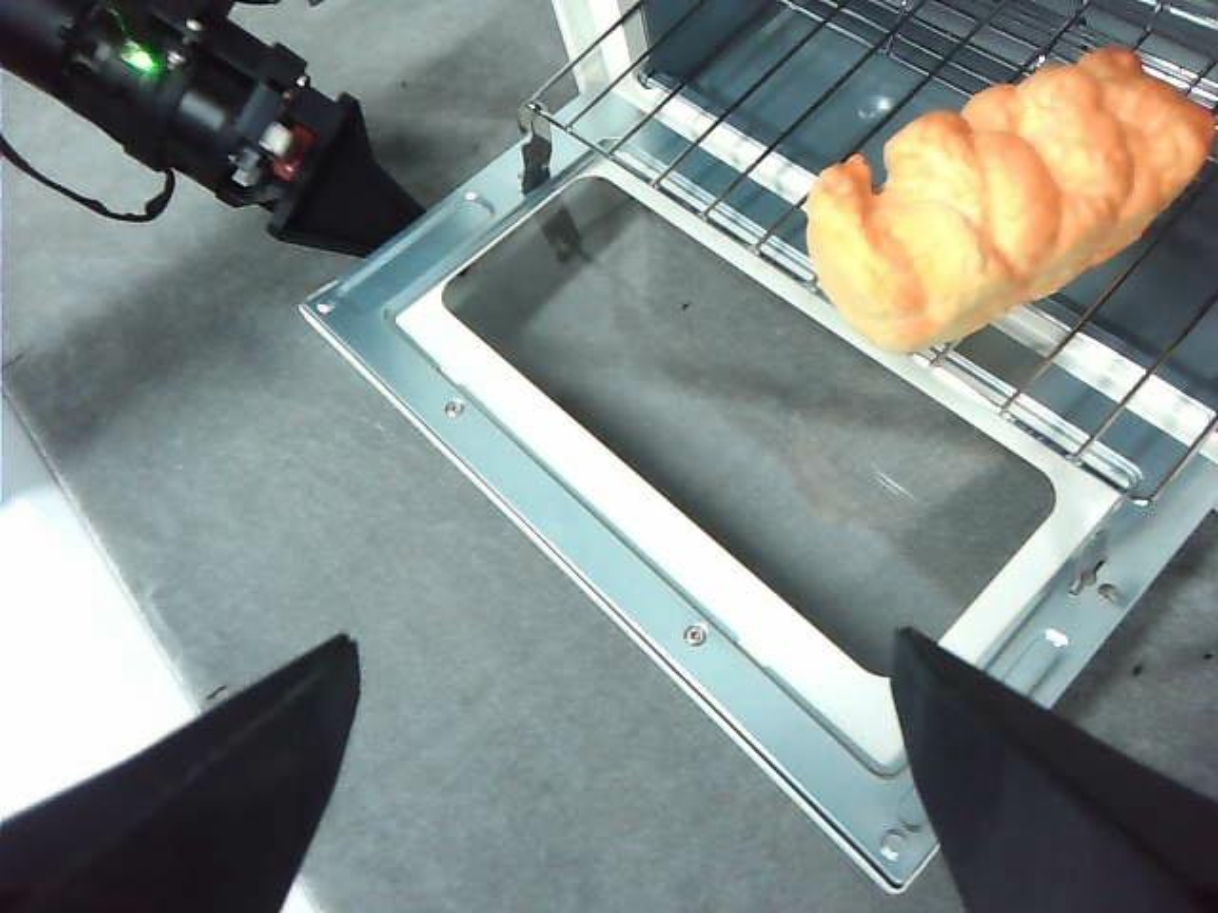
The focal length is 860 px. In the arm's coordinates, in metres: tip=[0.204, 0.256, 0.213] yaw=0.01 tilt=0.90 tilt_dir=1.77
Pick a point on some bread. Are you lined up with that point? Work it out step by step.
Bread: pixel (1009, 181)
Spot straight below the gripper: (752, 815)
Gap right in the image ≈ 0.085 m
Gap up in the image ≈ 0.134 m
Image right, in the arm's axes = (cos(yaw), sin(yaw)) = (cos(0.01), sin(0.01)) = (1.000, 0.010)
Image up, in the arm's axes = (-sin(yaw), cos(yaw)) = (-0.010, 1.000)
Move = gap right * image right + gap up * image up = 0.085 * (1.000, 0.010) + 0.134 * (-0.010, 1.000) = (0.084, 0.135) m
Target = tip + move = (0.204, 0.256) + (0.084, 0.135) = (0.288, 0.391) m
Length of the move = sqrt(0.084^2 + 0.135^2) = 0.159 m
Lined up (within 0.02 m)? 0.159 >= 0.02, so no
